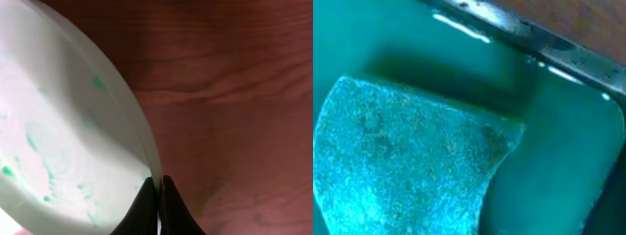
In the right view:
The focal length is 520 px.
1. What's the depth to the spot at (534, 62) in meters? Roughly is fine.
Somewhere near 0.20 m.
2. Is the distance from the camera to the spot at (494, 202) smaller than the distance from the camera to the spot at (426, 113)? Return a boolean.
False
3. From the spot at (567, 80), how far is the spot at (353, 29) in meters? Roughly is fine.
Around 0.08 m, point to point.
4. Please give distance of the spot at (426, 113) from the spot at (609, 137). Answer in meters. Roughly is fine.
My estimate is 0.07 m.
5. Work out how far the spot at (584, 105) is from the camera's viewpoint. Answer in meters. Roughly is fine.
It's roughly 0.20 m from the lens.
